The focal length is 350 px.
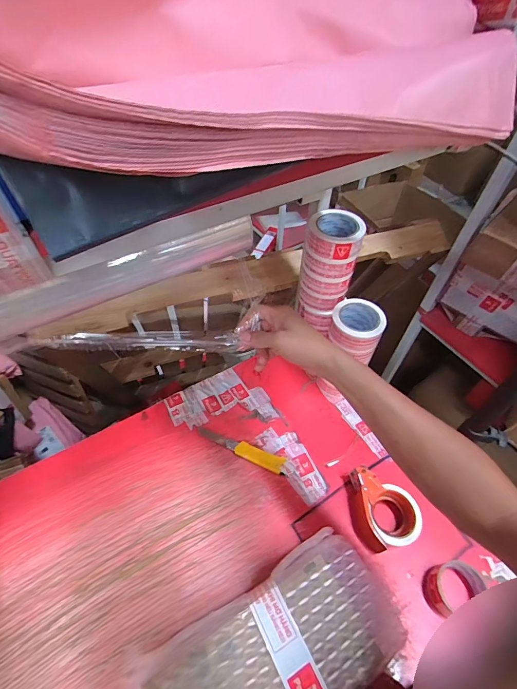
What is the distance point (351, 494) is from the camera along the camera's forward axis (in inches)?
28.21

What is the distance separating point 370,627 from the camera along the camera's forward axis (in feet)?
1.63

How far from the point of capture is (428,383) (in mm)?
1282

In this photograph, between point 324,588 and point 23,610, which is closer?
point 324,588

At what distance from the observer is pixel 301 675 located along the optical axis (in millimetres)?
456

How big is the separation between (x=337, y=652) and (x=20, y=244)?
601 millimetres

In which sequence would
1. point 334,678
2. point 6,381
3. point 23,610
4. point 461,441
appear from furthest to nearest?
point 6,381, point 23,610, point 334,678, point 461,441

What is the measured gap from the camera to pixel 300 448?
77.9 centimetres

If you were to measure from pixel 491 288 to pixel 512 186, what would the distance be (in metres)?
0.24

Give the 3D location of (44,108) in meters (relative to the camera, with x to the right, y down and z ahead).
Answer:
(-0.095, -0.105, 0.154)

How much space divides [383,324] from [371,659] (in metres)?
0.54

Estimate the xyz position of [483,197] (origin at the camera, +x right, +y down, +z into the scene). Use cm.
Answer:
(52.3, -34.2, 81.0)

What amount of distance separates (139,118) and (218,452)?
69.1 centimetres

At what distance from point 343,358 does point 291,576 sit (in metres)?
0.35

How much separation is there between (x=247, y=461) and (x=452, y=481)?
0.46 meters

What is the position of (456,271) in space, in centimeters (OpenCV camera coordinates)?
(51.5, -19.0, 90.7)

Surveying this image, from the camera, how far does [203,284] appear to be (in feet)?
2.68

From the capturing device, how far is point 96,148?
0.17 m

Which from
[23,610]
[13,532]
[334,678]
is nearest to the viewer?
[334,678]

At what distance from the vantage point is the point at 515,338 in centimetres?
92.9

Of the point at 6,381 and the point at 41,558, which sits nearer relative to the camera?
the point at 41,558

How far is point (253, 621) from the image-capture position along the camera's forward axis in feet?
1.61

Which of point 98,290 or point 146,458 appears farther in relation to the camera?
point 146,458
